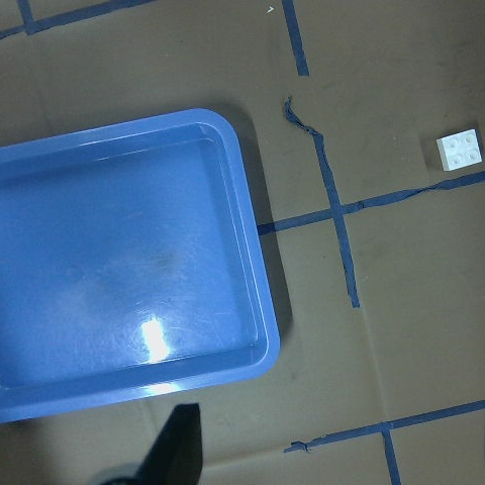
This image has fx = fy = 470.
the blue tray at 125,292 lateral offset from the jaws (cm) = left by 20.0
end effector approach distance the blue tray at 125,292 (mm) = 323
